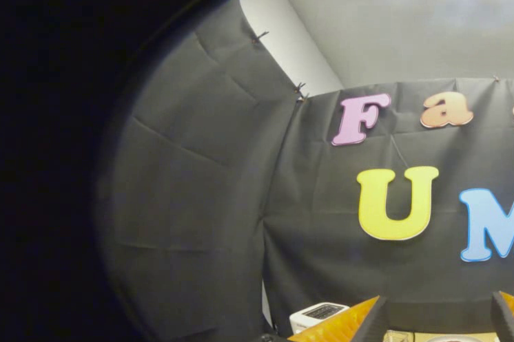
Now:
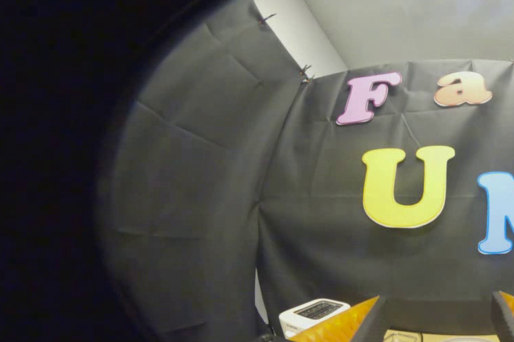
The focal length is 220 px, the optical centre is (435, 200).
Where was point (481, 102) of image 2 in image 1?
[463, 123]
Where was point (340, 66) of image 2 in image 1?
[334, 83]
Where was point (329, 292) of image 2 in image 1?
[330, 297]
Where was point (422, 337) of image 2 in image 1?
[414, 335]
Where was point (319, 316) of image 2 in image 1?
[323, 316]
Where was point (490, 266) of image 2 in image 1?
[472, 272]
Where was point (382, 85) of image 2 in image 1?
[373, 107]
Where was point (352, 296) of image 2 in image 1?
[351, 300]
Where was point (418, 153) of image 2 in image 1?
[406, 173]
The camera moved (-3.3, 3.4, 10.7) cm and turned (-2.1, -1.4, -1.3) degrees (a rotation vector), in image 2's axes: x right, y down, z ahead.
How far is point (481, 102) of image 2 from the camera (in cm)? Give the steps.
Match in image 1: (463, 123)
Lens distortion: too large to triangulate
Depth ~ 88.9 cm
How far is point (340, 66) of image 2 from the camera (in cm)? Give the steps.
Match in image 1: (334, 83)
Lens distortion: too large to triangulate
Depth ~ 204.8 cm
